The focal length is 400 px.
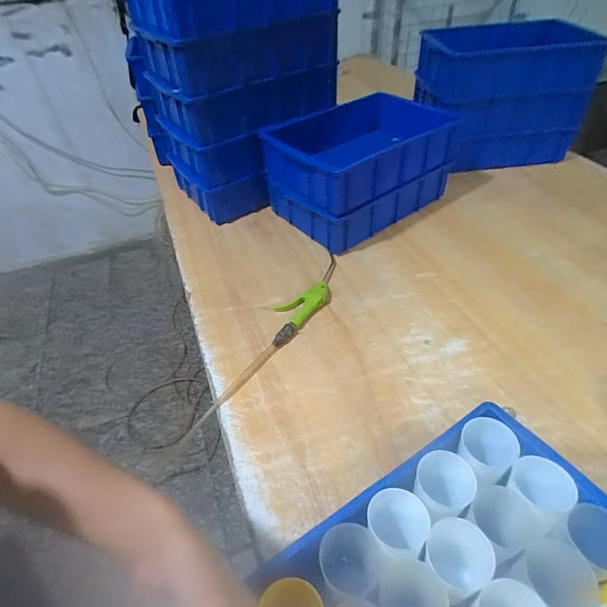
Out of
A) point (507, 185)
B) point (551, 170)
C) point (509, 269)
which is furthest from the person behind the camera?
point (551, 170)

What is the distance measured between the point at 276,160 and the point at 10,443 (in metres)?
0.714

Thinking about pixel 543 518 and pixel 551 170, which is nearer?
pixel 543 518

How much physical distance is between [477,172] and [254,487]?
1147 millimetres

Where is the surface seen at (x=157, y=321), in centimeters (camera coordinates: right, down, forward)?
(-65.3, 7.9, 178.3)

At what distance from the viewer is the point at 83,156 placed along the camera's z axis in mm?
2097

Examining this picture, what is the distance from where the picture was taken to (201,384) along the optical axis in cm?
152.8

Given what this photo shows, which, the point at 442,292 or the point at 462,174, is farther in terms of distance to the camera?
the point at 462,174

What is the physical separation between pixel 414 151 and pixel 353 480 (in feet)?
2.286

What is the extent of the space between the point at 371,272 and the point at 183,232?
1.593 feet

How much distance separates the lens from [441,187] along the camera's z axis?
1050 mm

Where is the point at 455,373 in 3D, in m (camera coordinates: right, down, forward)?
(0.253, 0.116, 0.662)

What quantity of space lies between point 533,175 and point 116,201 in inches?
78.45

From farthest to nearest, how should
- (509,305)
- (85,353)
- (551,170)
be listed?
(85,353)
(551,170)
(509,305)

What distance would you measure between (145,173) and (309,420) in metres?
1.861

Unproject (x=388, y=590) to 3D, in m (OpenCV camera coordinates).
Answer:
(0.083, 0.282, 0.392)

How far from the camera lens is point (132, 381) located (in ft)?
5.205

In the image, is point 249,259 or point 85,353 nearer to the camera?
point 249,259

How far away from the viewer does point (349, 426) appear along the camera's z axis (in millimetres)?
602

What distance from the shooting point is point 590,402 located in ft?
2.054

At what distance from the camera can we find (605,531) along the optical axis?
1.330 feet

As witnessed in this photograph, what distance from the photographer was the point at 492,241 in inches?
36.75

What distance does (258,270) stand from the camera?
85.9 centimetres
